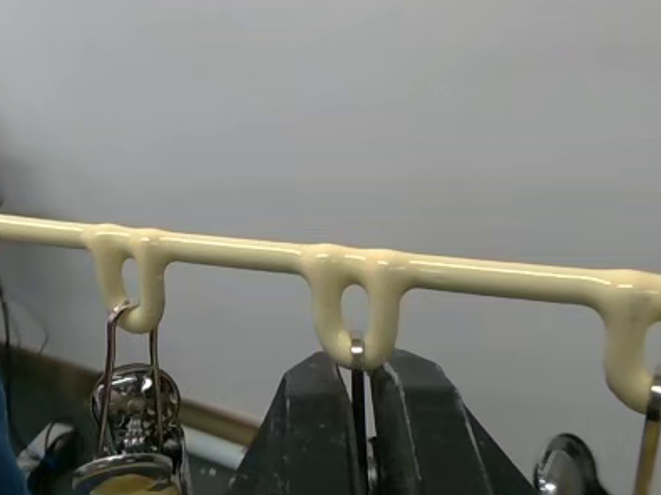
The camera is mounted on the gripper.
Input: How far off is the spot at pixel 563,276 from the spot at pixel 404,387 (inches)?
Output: 1.2
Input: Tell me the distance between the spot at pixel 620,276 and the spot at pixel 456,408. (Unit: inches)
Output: 1.3
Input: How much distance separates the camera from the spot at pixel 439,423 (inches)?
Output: 3.0
